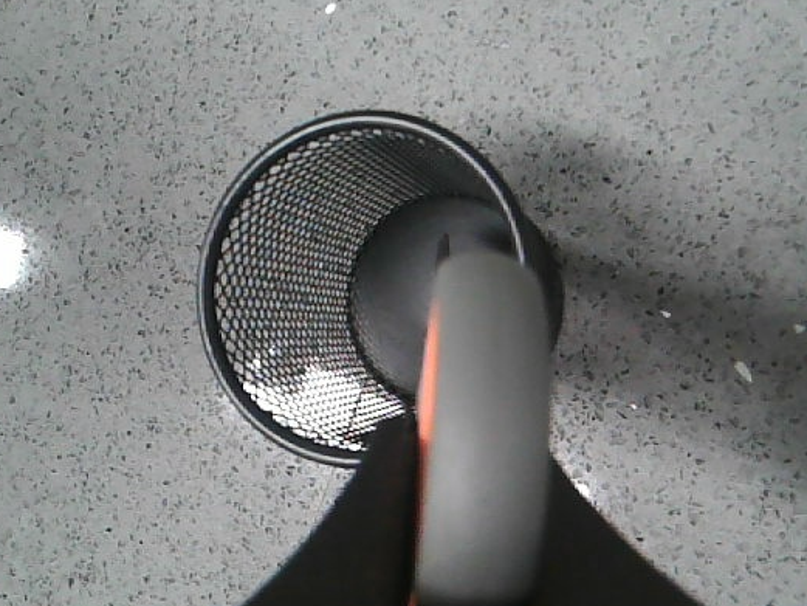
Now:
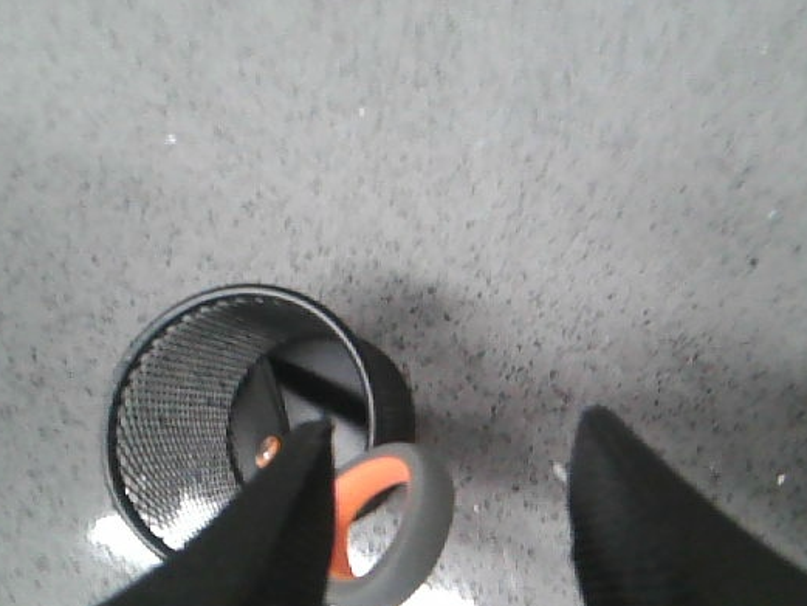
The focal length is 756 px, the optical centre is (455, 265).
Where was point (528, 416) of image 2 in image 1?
[707, 302]
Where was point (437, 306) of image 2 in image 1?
[595, 164]
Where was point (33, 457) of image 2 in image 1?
[144, 318]
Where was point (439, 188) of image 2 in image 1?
[603, 17]
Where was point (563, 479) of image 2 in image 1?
[747, 381]
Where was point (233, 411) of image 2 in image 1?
[352, 279]
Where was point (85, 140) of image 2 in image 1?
out of view
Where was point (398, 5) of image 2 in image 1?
out of view
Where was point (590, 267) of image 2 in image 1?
[801, 118]
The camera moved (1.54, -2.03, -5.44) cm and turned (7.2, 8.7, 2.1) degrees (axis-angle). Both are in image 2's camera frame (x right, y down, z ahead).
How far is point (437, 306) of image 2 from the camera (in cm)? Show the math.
Match in image 1: (595, 164)
Lens distortion: small
With the camera's turn undone = (595, 164) rotated by (-7.2, -8.7, -2.1) degrees = (476, 258)
Disparity in y = 258 - 306 = -48 px
Pixels from centre = 258 - 265 = -7 px
Depth = (focal length · move down - pixels from centre · move ahead) / disparity = (756 · (-2.03) - (-7) · (-5.44)) / (-48) = (-1534.68 - 38.08) / (-48) = -1572.76 / (-48) = 32.8 cm
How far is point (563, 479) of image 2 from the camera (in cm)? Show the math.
Match in image 1: (747, 381)
Lens distortion: small
With the camera's turn undone = (747, 381) rotated by (-7.2, -8.7, -2.1) degrees = (633, 464)
Disparity in x = 633 - 563 = 70 px
Pixels from centre = 633 - 455 = 178 px
Depth = (focal length · move right - pixels from centre · move ahead) / disparity = (756 · 1.54 - 178 · (-5.44)) / 70 = (1164.24 - (-968.32)) / 70 = 2132.56 / 70 = 30.5 cm
